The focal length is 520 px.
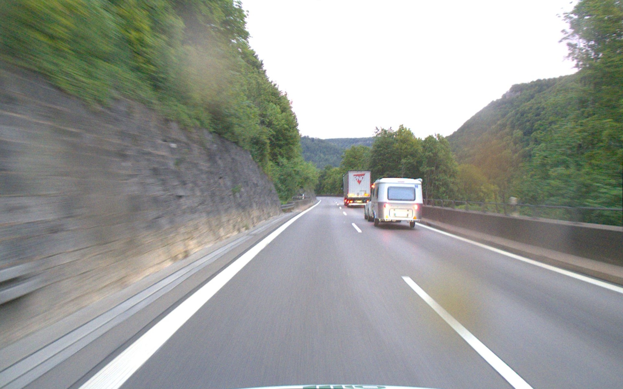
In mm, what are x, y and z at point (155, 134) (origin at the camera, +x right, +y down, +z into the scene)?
(-3999, -1343, 12975)

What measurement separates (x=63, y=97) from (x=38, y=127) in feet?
4.29

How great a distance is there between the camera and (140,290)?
818cm

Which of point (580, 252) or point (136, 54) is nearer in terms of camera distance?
point (580, 252)

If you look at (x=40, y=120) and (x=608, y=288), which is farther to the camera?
(x=608, y=288)

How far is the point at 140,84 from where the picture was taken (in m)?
13.0

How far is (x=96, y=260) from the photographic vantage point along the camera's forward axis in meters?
7.52

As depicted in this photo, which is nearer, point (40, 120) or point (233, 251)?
point (40, 120)

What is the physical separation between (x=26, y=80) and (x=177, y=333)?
14.3ft

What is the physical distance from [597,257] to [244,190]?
16019mm

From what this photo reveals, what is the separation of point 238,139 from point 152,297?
20.2 m

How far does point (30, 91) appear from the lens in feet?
24.1

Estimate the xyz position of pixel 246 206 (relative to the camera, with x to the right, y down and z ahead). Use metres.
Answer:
(-3.13, 0.66, 23.51)

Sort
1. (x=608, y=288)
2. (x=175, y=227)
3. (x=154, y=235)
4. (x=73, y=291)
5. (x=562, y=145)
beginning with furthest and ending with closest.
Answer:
(x=562, y=145)
(x=175, y=227)
(x=154, y=235)
(x=608, y=288)
(x=73, y=291)

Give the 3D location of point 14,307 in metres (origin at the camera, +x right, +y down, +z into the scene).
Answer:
(-3.11, 1.14, 5.39)

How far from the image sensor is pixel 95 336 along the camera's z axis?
5.61 meters

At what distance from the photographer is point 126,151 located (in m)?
10.5

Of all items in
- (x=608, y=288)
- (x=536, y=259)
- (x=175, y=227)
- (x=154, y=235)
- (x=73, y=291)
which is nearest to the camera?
(x=73, y=291)

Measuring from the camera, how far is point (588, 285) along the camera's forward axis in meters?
9.30

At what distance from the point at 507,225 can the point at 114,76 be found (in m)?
12.9

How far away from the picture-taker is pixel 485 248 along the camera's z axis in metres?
15.6

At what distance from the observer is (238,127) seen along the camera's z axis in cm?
2670

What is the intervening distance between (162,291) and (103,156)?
265cm
